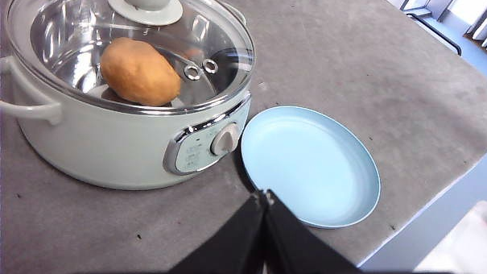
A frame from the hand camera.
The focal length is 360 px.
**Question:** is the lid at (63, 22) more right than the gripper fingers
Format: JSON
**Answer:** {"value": false}

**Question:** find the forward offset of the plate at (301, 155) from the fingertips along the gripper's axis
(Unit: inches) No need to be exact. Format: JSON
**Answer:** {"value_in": 14}

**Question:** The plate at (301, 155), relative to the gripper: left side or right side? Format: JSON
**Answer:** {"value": "right"}

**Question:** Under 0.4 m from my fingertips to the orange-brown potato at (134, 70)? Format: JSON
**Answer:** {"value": true}

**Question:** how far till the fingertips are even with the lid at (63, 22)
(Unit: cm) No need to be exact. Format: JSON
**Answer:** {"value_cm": 29}

